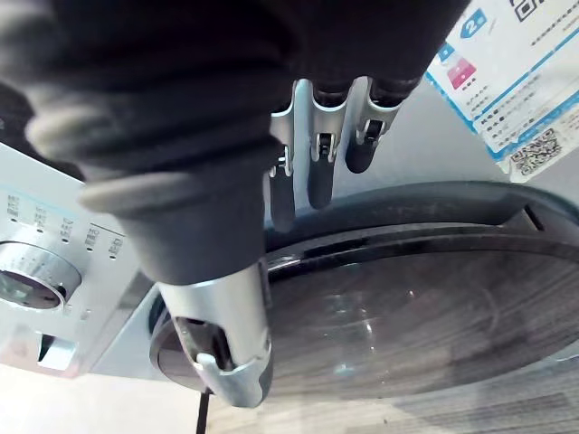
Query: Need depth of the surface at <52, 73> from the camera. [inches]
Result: 1.8
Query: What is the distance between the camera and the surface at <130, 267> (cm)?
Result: 17.3
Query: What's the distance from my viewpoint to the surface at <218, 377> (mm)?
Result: 69
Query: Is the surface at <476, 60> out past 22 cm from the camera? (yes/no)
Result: No
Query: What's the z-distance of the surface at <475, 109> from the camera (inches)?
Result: 4.3
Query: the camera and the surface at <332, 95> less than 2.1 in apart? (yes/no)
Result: No
